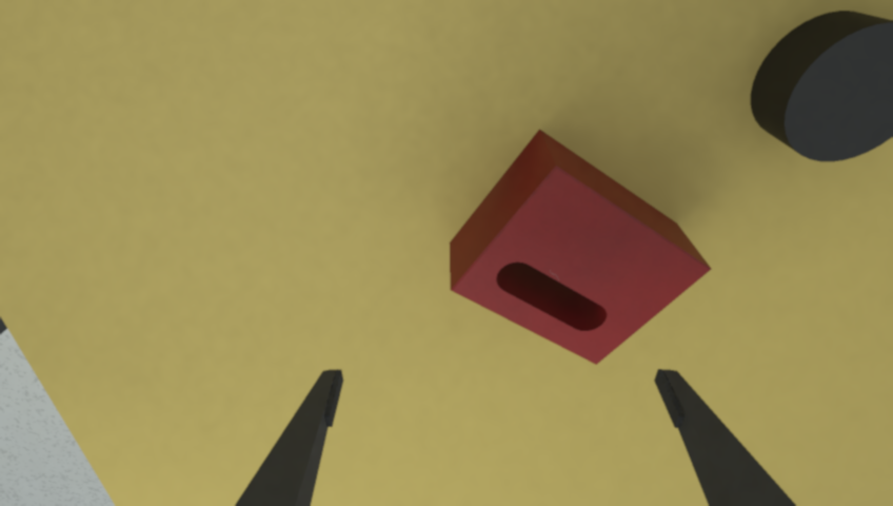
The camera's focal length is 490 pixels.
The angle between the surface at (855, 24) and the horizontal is 90°.
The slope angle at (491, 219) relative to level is 90°.
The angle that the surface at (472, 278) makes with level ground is 1°.
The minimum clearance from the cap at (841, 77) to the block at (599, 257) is 0.037 m.
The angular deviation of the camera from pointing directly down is 35°.
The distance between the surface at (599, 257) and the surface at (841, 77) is 0.073 m.
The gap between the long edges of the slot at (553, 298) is 0.012 m.
